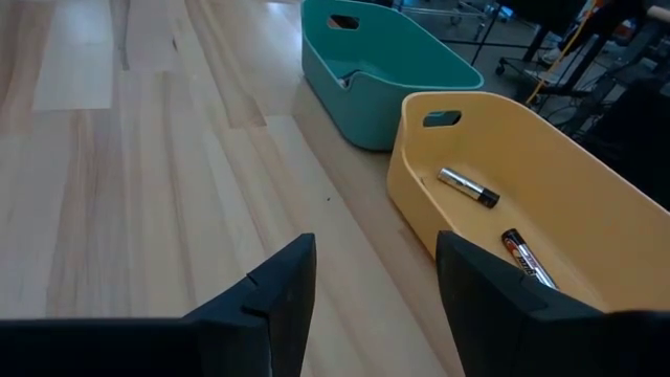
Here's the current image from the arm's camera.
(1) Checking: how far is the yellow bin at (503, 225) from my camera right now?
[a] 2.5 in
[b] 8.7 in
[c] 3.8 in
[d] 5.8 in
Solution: b
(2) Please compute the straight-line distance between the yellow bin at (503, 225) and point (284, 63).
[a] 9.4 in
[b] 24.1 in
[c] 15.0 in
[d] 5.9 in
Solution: a
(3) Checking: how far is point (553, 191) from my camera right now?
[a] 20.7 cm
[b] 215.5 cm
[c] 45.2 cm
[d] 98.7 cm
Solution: a
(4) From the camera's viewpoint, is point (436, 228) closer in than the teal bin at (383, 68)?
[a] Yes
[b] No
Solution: a
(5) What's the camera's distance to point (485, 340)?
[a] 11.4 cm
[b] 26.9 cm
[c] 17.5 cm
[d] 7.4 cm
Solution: d
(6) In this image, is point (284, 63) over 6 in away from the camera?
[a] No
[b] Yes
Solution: b
